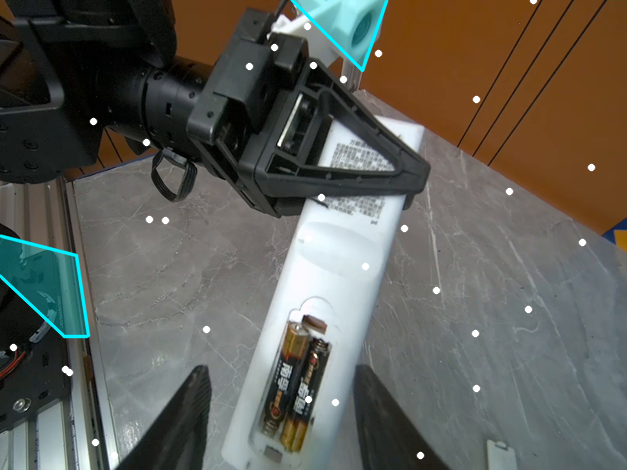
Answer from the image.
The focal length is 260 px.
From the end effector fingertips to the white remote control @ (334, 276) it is 0.050m.
